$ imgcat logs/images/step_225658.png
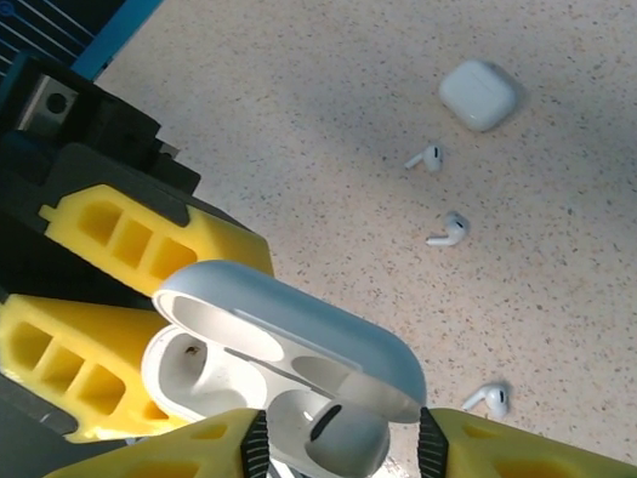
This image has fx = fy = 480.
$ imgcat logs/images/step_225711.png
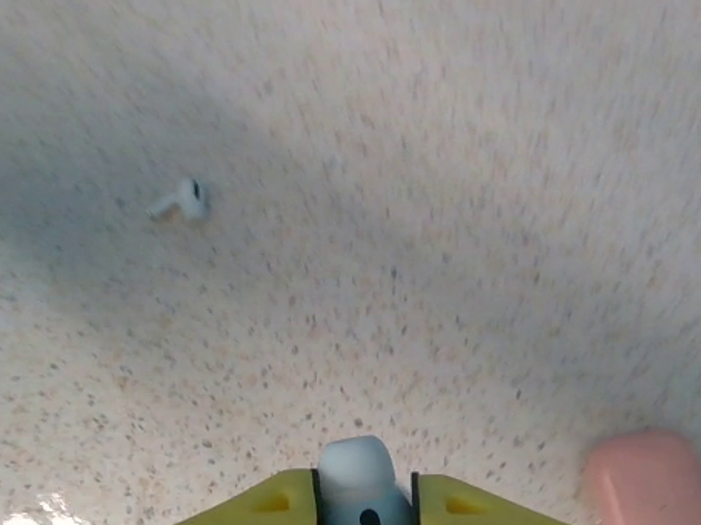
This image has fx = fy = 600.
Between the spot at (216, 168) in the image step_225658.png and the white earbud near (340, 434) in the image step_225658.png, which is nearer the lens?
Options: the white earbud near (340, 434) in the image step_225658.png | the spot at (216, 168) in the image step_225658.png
the white earbud near (340, 434) in the image step_225658.png
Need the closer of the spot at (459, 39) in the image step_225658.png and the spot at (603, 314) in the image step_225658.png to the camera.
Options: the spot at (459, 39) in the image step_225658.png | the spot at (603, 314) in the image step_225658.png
the spot at (603, 314) in the image step_225658.png
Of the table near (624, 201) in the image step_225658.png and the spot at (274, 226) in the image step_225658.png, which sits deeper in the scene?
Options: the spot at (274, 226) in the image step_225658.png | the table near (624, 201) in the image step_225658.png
the spot at (274, 226) in the image step_225658.png
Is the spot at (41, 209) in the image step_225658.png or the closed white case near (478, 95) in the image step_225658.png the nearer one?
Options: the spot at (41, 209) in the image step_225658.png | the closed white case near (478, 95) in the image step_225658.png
the spot at (41, 209) in the image step_225658.png
